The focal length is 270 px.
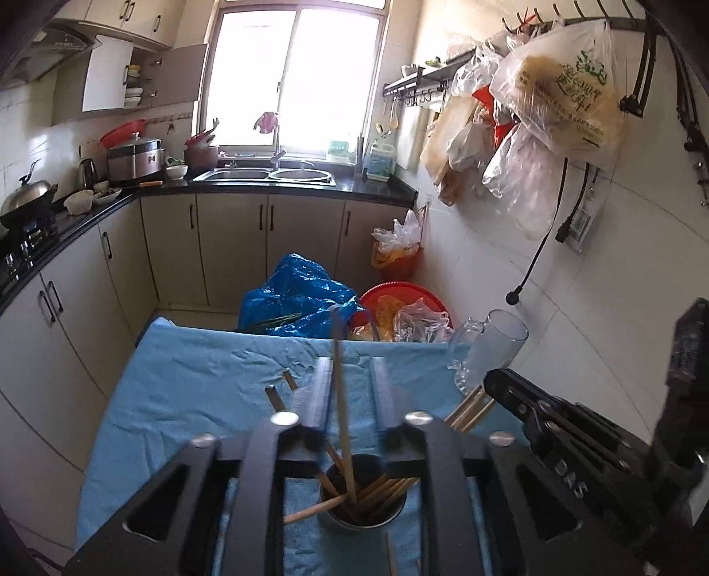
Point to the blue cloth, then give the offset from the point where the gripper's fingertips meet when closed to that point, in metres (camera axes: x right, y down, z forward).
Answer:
(199,390), offset (-0.236, 0.113, 0.224)

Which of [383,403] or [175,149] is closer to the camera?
[383,403]

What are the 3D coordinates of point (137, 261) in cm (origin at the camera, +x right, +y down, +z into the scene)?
(-114.0, -18.0, 110.3)

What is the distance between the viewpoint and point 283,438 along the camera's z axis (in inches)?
2.98

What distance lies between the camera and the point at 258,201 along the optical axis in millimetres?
1174

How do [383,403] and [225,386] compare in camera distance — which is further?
[225,386]

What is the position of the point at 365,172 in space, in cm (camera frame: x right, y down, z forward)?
(8.2, -76.2, 157.5)

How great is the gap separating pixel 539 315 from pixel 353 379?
449 millimetres

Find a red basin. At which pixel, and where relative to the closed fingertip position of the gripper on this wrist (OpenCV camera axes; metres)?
(399,292), offset (0.157, -0.045, 0.780)

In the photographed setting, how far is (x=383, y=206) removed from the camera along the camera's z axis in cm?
127.1

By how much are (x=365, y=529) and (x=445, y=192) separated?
3.105 ft

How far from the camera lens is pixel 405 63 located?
1.246 metres

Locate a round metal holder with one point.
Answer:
(401, 505)

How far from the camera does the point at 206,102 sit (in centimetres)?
126.7

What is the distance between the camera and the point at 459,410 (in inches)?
8.22

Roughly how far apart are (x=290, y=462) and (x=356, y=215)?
1.288m

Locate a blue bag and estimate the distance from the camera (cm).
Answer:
(297, 297), 80.2 cm

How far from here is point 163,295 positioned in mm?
1378

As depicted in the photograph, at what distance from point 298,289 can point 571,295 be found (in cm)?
72.1

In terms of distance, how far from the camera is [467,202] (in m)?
0.829

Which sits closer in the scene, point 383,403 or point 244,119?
point 383,403
